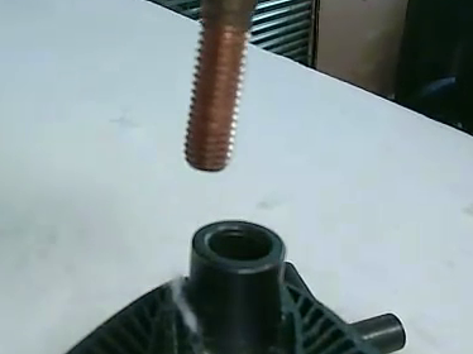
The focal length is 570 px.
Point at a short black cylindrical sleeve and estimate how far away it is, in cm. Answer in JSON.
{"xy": [234, 291], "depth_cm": 11.2}
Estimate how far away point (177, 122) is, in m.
0.404
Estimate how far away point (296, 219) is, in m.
0.336
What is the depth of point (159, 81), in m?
0.450
